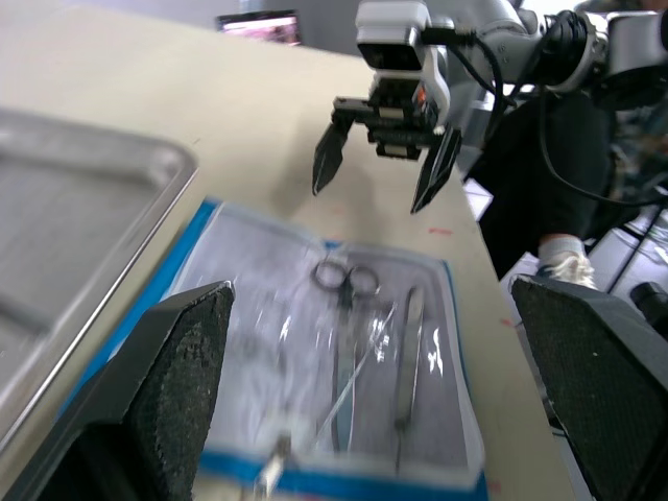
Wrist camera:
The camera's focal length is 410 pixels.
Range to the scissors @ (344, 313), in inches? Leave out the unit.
9.6
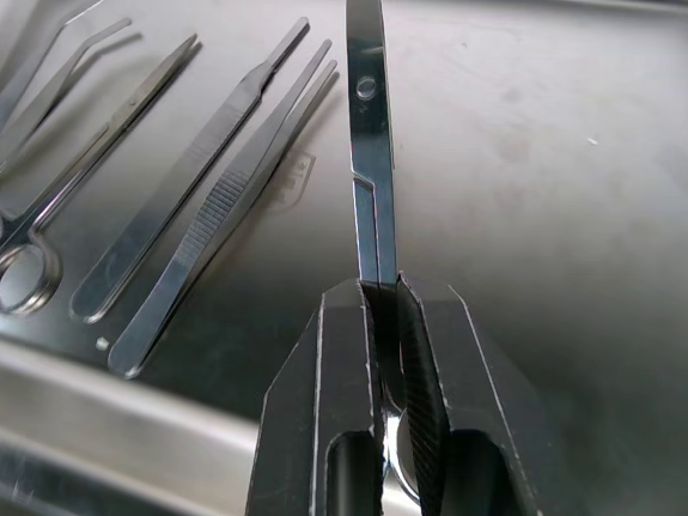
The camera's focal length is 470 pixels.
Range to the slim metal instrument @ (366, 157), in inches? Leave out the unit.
4.0
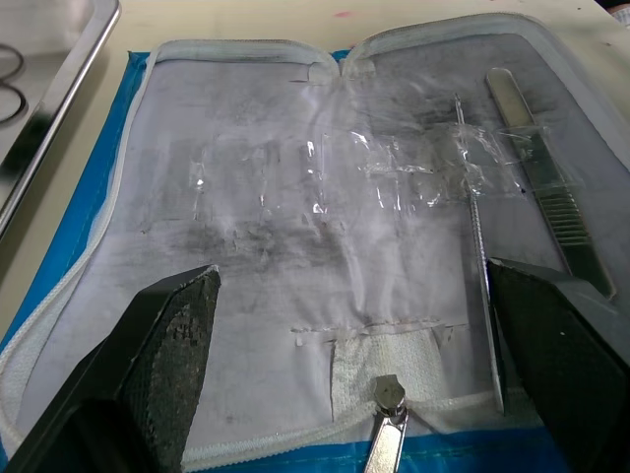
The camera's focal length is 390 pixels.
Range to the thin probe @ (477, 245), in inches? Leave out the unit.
4.1
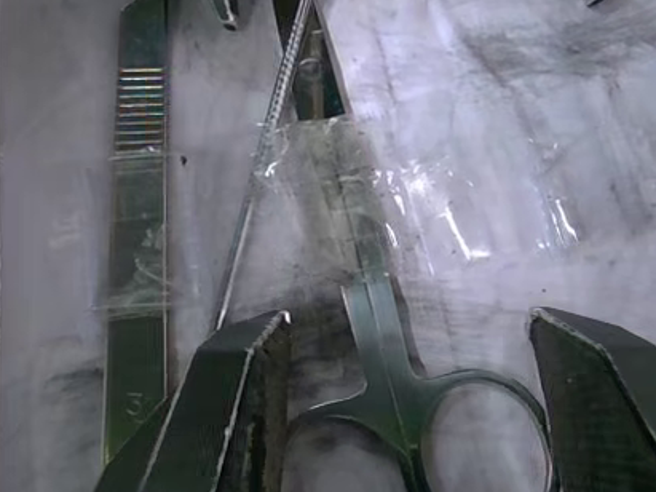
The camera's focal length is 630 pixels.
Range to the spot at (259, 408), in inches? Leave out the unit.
2.9
